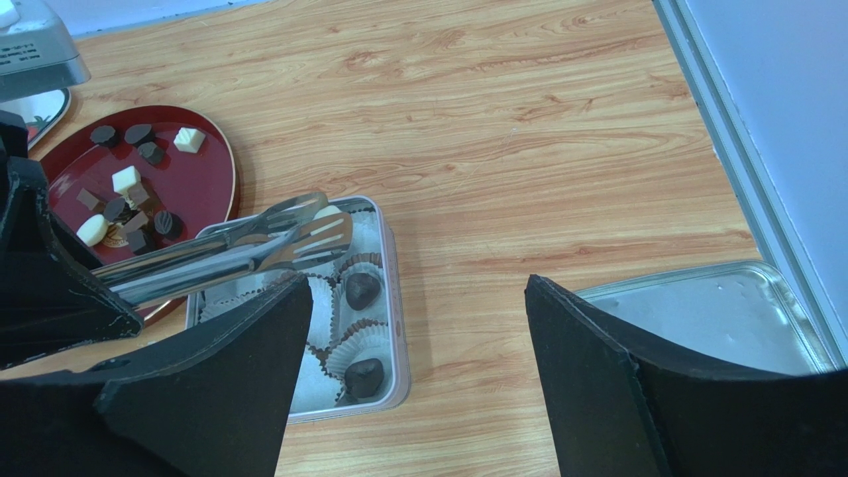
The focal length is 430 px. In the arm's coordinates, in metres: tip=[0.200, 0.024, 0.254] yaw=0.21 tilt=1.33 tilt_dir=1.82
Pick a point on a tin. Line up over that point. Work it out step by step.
Tin: pixel (396, 307)
Where the gripper would land: (461, 378)
Offset right in the picture ~ -0.053 m
Offset up in the picture ~ 0.057 m
Picture right, in the arm's axes = (cos(yaw), sin(yaw)) = (cos(0.21), sin(0.21)) = (0.978, 0.208)
Picture up, in the arm's axes = (-sin(yaw), cos(yaw)) = (-0.208, 0.978)
Move = offset right * picture right + offset up * picture up = -0.053 * (0.978, 0.208) + 0.057 * (-0.208, 0.978) = (-0.064, 0.045) m
New position = tip + move = (0.200, 0.024) + (-0.064, 0.045) = (0.136, 0.069) m
Length of the move = sqrt((-0.064)**2 + 0.045**2) = 0.078 m
Lined up to begin with (within 0.02 m)? 0.078 >= 0.02, so no
